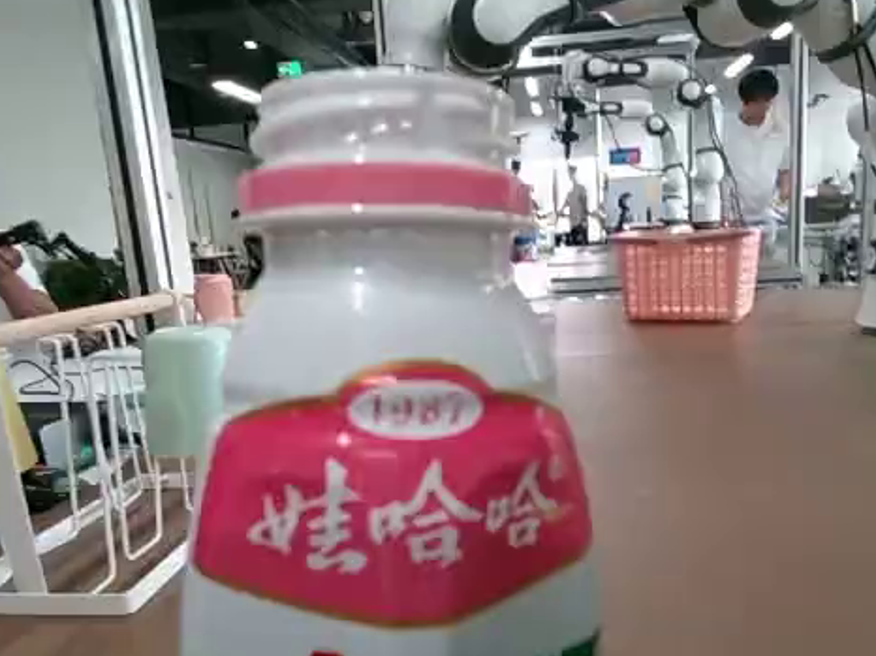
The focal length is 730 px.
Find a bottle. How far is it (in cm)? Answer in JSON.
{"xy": [388, 640], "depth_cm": 8.2}
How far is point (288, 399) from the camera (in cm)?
8.7
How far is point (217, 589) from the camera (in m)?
0.089
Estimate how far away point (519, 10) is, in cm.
93.0
